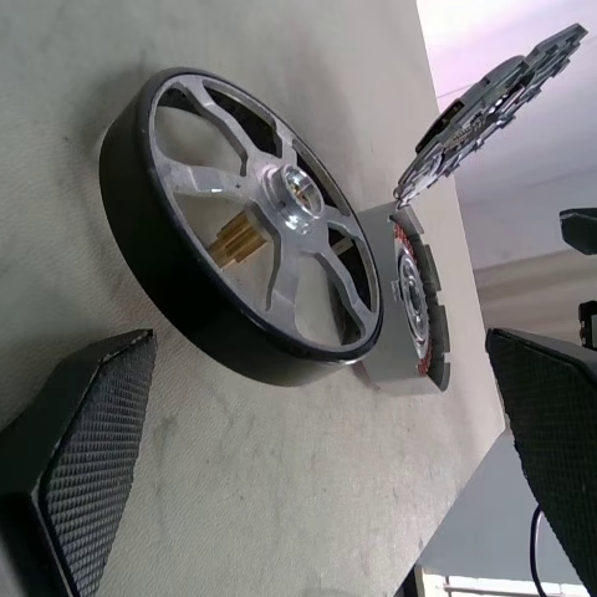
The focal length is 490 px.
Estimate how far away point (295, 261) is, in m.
0.12
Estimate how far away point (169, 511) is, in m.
0.11
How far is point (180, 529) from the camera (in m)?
0.11
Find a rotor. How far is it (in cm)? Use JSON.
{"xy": [297, 255], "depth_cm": 12.6}
